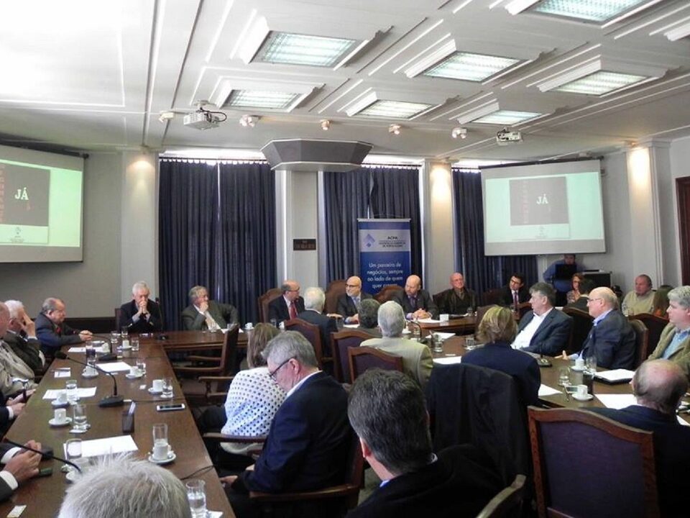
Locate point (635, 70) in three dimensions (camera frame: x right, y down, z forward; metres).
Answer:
(2.45, -1.59, 4.80)

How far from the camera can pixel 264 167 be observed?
330 inches

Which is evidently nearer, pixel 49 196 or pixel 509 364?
pixel 509 364

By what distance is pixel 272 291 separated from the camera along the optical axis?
7.70 m

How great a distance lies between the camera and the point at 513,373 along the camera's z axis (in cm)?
286

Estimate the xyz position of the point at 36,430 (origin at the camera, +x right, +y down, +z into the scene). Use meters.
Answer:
(-1.42, 0.79, 2.62)

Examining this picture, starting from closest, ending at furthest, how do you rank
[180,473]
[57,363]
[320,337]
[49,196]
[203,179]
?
1. [180,473]
2. [57,363]
3. [320,337]
4. [49,196]
5. [203,179]

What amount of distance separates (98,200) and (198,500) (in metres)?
6.59

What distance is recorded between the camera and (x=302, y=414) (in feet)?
7.34

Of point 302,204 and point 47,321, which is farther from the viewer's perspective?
point 302,204

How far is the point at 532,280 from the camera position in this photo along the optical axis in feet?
33.0

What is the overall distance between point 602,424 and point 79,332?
16.8 ft

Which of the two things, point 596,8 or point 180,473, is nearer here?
point 180,473

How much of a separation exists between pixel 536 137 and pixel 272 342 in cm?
601

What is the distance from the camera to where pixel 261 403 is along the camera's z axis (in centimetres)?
274

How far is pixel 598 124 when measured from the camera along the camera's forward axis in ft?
22.6

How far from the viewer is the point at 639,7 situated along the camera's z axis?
3.61 m

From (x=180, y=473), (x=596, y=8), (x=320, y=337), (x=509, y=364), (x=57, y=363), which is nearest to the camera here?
(x=180, y=473)

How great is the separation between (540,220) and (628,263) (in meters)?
1.48

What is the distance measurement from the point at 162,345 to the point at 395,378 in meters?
4.02

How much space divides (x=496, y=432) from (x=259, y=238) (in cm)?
611

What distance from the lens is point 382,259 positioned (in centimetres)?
885

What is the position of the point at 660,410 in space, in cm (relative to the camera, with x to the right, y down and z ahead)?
(113, 54, 203)
